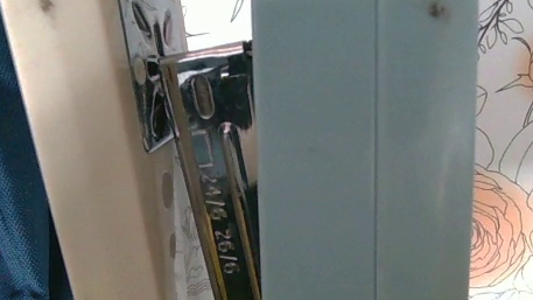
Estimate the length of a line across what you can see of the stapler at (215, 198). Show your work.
True span ≈ 5.6 cm
Edges: (49, 200), (471, 197)
Apparent span = sqrt((471 - 49)^2 + (200 - 197)^2) = 422 px
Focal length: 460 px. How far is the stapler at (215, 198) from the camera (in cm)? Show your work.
Depth = focal length * true span / apparent span = 460 * 5.6 / 422 = 6.1 cm
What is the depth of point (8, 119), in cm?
14.7
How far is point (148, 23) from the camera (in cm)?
6.7
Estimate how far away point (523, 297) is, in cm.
14.0
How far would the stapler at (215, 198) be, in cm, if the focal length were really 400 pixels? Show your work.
Depth = focal length * true span / apparent span = 400 * 5.6 / 422 = 5.3 cm
